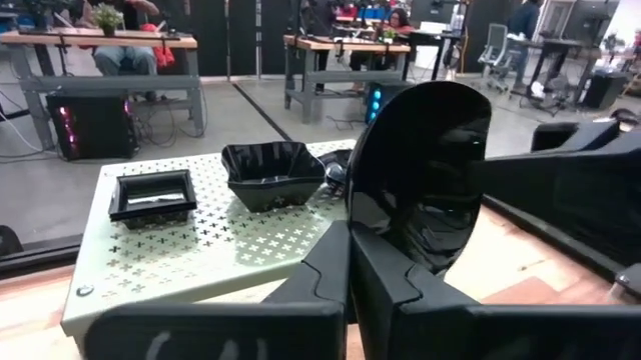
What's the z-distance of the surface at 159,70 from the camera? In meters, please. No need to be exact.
3.09 m
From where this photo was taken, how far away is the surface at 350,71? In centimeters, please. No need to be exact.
353 cm
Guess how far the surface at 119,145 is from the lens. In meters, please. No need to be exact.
2.52 m
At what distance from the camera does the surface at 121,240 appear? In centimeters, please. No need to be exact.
25 cm
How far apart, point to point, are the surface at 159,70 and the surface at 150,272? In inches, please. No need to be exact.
134 in
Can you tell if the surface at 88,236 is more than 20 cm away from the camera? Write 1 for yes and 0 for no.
1
